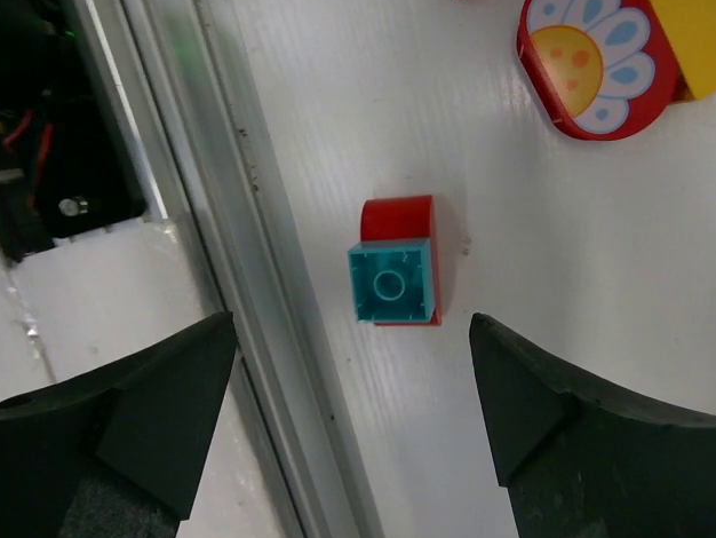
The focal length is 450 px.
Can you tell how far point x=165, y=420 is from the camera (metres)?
0.101 m.
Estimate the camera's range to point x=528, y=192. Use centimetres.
19.6 cm.
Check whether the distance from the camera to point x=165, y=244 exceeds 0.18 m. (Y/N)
Y.
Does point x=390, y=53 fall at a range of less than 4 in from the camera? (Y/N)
N.
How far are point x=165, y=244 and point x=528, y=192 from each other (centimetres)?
19.4 cm.
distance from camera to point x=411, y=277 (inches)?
7.1 in.
